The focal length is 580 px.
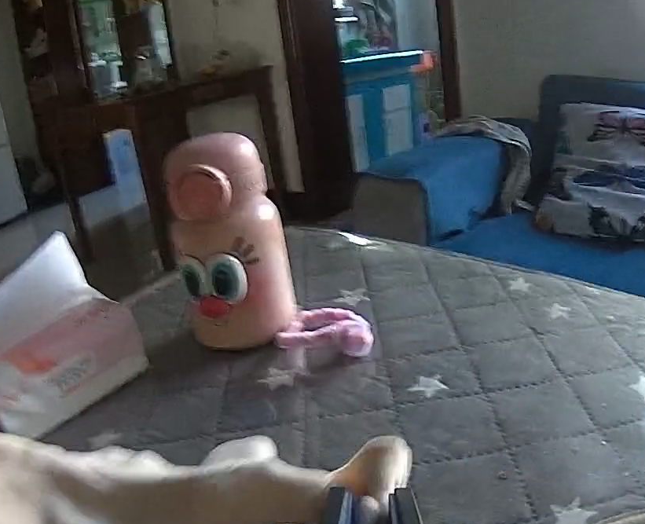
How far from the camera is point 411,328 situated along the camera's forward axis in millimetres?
427

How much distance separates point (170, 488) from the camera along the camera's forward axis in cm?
18.8

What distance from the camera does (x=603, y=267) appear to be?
1199 millimetres

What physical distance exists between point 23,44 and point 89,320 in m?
4.896

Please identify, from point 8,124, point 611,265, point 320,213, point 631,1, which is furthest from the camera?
point 8,124

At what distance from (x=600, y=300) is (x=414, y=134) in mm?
3426

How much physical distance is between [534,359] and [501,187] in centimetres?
128.0

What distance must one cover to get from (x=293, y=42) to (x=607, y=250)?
175.3 centimetres

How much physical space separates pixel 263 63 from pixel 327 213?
0.800 m

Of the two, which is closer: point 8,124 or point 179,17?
point 179,17

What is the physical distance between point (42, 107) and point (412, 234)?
13.008 feet

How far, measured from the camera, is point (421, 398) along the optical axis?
34.5cm

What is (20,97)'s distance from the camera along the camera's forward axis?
4.242 meters

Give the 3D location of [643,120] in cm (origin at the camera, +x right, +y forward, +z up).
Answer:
(87.2, 141.8, 42.9)

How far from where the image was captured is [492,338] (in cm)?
39.8

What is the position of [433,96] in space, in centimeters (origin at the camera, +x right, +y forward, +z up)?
(74.9, 393.0, 118.0)

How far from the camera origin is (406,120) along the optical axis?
11.910 feet

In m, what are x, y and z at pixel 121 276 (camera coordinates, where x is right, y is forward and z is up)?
(-0.946, 2.634, -0.047)

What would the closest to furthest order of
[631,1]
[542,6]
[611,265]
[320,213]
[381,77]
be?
[611,265] < [631,1] < [542,6] < [320,213] < [381,77]

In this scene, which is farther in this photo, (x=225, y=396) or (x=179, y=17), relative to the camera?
(x=179, y=17)

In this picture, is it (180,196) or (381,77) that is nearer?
(180,196)

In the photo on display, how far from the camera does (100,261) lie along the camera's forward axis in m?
2.921

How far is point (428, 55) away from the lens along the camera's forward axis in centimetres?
377.9
